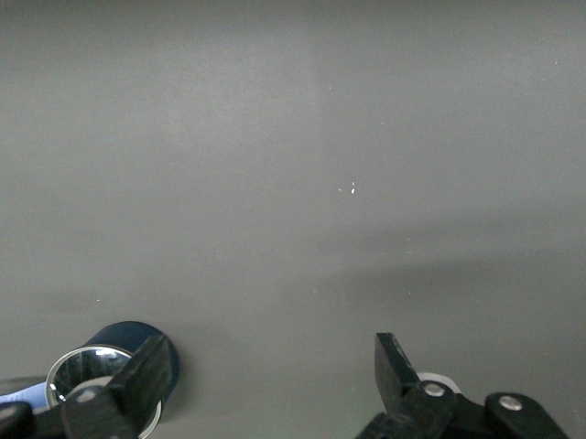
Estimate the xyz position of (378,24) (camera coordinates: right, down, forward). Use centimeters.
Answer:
(11.1, -26.7, 47.2)

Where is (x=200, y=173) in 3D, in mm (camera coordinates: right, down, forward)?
(-141, -74, 523)

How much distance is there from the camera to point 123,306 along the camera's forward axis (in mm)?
573

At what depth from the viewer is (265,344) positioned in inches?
22.68

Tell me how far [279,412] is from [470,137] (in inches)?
20.89

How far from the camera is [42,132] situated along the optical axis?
52.1cm

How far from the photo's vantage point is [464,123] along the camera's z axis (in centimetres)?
49.2

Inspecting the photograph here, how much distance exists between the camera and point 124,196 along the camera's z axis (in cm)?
53.5

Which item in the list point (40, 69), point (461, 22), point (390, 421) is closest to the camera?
point (390, 421)

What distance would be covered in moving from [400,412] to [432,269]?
18.81 inches

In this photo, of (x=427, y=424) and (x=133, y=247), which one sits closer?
(x=427, y=424)

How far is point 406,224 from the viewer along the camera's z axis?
525 millimetres

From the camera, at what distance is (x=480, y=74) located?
1.570 ft

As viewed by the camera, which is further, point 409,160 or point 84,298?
point 84,298

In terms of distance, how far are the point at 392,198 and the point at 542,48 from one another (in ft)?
0.909

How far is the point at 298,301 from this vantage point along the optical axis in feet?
1.832

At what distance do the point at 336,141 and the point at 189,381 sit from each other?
462 mm
